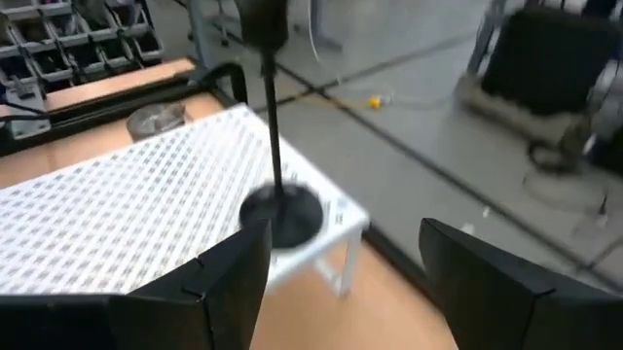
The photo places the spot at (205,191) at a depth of 0.28 meters.
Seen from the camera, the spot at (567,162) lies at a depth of 1.80 meters.
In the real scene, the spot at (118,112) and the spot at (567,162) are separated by 2.19 meters, point to point.
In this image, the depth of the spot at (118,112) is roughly 0.58 meters.
